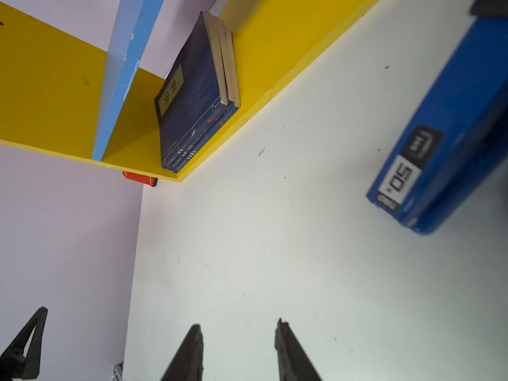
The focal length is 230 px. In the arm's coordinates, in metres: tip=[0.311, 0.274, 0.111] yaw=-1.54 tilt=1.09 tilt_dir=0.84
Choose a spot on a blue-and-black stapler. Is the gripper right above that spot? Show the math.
Blue-and-black stapler: at (466, 119)
Going straight down, the gripper lands at: (366, 307)
Offset right in the image ≈ 0.068 m
Offset up in the image ≈ 0.082 m
Image right, in the arm's axes = (cos(yaw), sin(yaw)) = (cos(-1.54), sin(-1.54)) = (0.031, -1.000)
Image up, in the arm's axes = (-sin(yaw), cos(yaw)) = (1.000, 0.031)
Move = offset right × image right + offset up × image up = 0.068 × (0.031, -1.000) + 0.082 × (1.000, 0.031) = (0.084, -0.065) m
Target = tip + move = (0.311, 0.274) + (0.084, -0.065) = (0.395, 0.209) m
Length of the move = √(0.084² + (-0.065)²) = 0.106 m
Lined up (within 0.02 m)? 0.106 ≥ 0.02, so no
